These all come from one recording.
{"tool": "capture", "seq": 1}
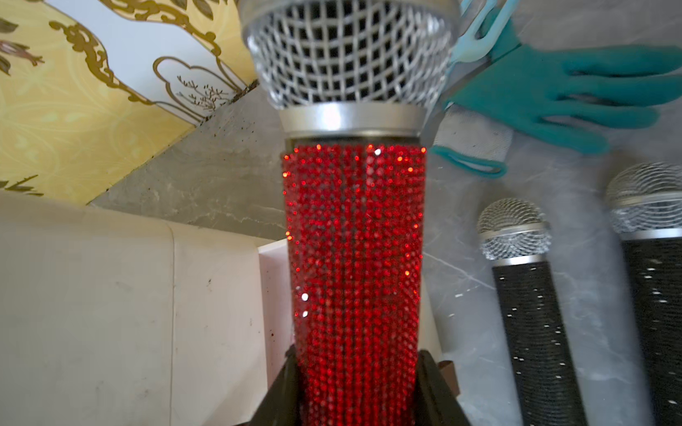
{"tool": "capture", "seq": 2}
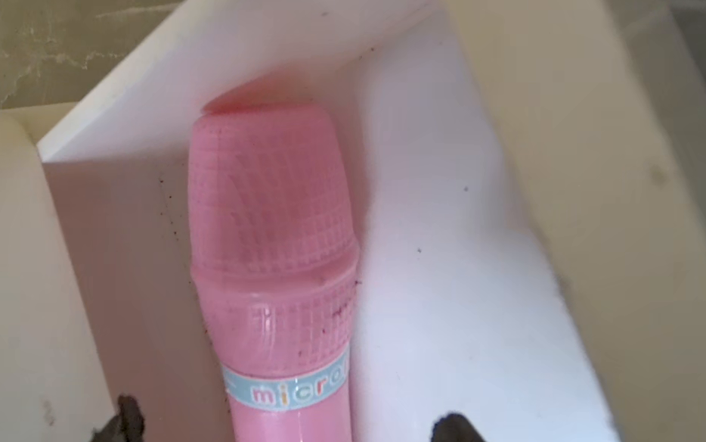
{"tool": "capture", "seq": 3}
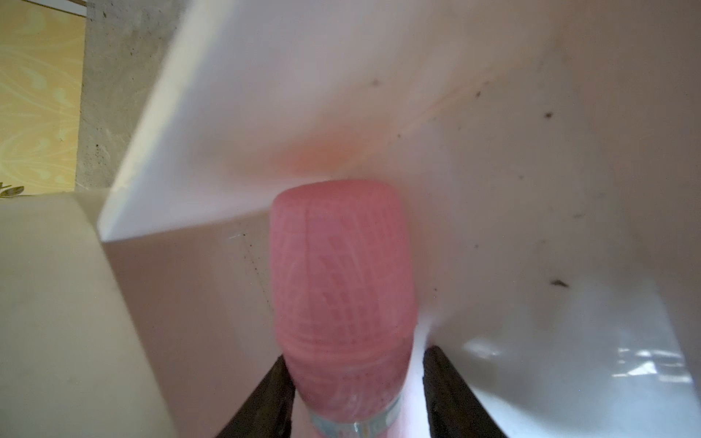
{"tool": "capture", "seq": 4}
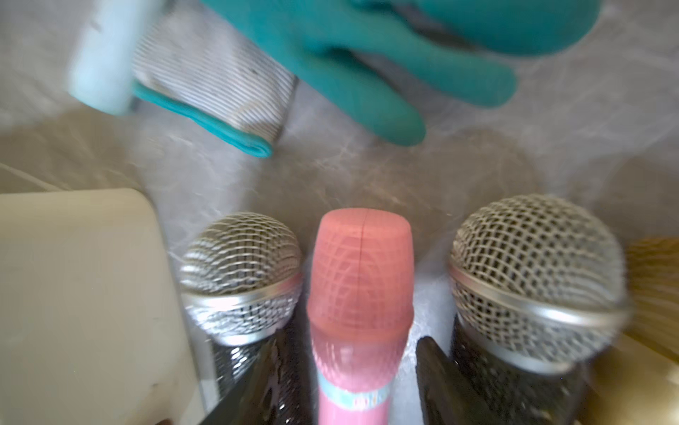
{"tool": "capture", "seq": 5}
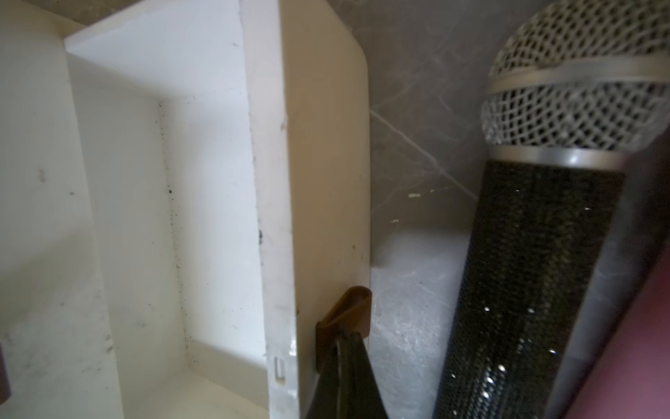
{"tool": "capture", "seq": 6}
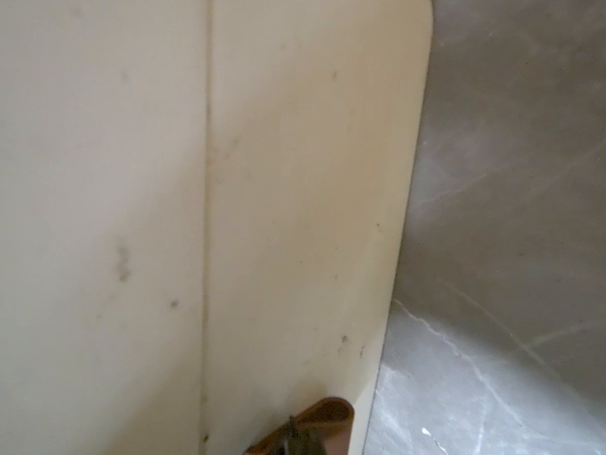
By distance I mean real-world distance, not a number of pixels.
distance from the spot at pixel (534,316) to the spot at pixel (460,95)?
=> 2.4 inches.
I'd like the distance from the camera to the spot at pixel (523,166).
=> 3.8 inches.
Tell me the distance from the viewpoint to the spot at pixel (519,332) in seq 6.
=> 3.9 inches.
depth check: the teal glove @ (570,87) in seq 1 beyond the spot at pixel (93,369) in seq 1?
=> Yes.
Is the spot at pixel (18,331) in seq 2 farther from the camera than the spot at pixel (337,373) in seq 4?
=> Yes.
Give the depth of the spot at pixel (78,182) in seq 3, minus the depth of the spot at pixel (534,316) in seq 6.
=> 11.8 inches.
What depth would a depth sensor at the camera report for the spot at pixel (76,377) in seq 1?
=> 4.8 inches.
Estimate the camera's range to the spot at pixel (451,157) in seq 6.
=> 4.2 inches.
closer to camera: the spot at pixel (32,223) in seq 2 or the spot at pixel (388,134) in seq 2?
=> The spot at pixel (32,223) in seq 2.
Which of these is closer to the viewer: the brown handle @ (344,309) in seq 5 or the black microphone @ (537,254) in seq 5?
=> The black microphone.
